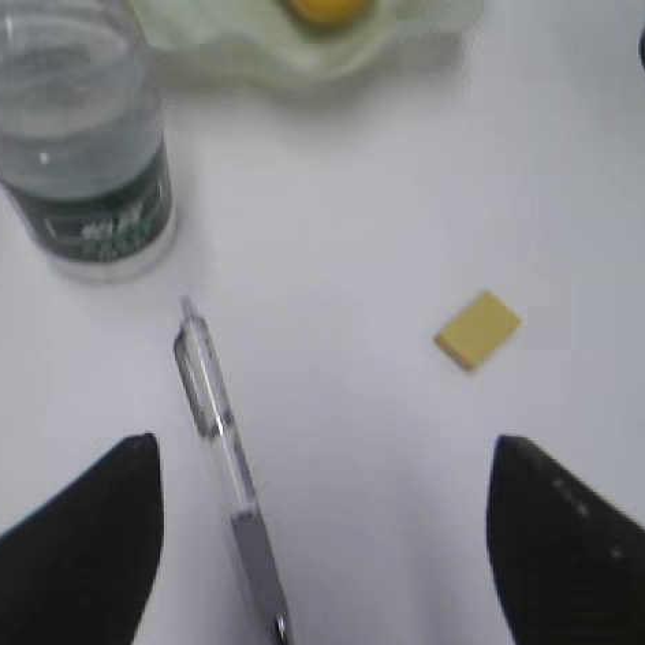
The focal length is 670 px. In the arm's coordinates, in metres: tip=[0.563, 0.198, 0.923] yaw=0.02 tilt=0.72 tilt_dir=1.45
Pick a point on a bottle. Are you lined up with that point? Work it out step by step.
Bottle: pixel (58, 99)
Going straight down, the gripper lands at: (268, 514)
Offset right in the picture ≈ -0.068 m
Offset up in the picture ≈ 0.106 m
Picture right, in the arm's axes = (cos(yaw), sin(yaw)) = (cos(0.02), sin(0.02)) = (1.000, 0.020)
Picture up, in the arm's axes = (-sin(yaw), cos(yaw)) = (-0.020, 1.000)
Move = offset right × picture right + offset up × picture up = -0.068 × (1.000, 0.020) + 0.106 × (-0.020, 1.000) = (-0.070, 0.105) m
Target = tip + move = (0.563, 0.198) + (-0.070, 0.105) = (0.493, 0.303) m
Length of the move = √((-0.070)² + 0.105²) = 0.126 m
Lined up (within 0.02 m)? 0.126 ≥ 0.02, so no
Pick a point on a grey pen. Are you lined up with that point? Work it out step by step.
Grey pen: pixel (194, 349)
Going straight down, the gripper lands at: (268, 514)
Offset right in the picture ≈ -0.032 m
Offset up in the picture ≈ 0.064 m
Picture right, in the arm's axes = (cos(yaw), sin(yaw)) = (cos(0.02), sin(0.02)) = (1.000, 0.020)
Picture up, in the arm's axes = (-sin(yaw), cos(yaw)) = (-0.020, 1.000)
Move = offset right × picture right + offset up × picture up = -0.032 × (1.000, 0.020) + 0.064 × (-0.020, 1.000) = (-0.033, 0.063) m
Target = tip + move = (0.563, 0.198) + (-0.033, 0.063) = (0.530, 0.261) m
Length of the move = √((-0.033)² + 0.063²) = 0.071 m
Lined up (within 0.02 m)? 0.071 ≥ 0.02, so no
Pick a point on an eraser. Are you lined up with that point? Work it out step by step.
Eraser: pixel (487, 324)
Going straight down, the gripper lands at: (268, 514)
Offset right in the picture ≈ 0.091 m
Offset up in the picture ≈ 0.078 m
Picture right, in the arm's axes = (cos(yaw), sin(yaw)) = (cos(0.02), sin(0.02)) = (1.000, 0.020)
Picture up, in the arm's axes = (-sin(yaw), cos(yaw)) = (-0.020, 1.000)
Move = offset right × picture right + offset up × picture up = 0.091 × (1.000, 0.020) + 0.078 × (-0.020, 1.000) = (0.089, 0.080) m
Target = tip + move = (0.563, 0.198) + (0.089, 0.080) = (0.652, 0.278) m
Length of the move = √(0.089² + 0.080²) = 0.120 m
Lined up (within 0.02 m)? 0.120 ≥ 0.02, so no
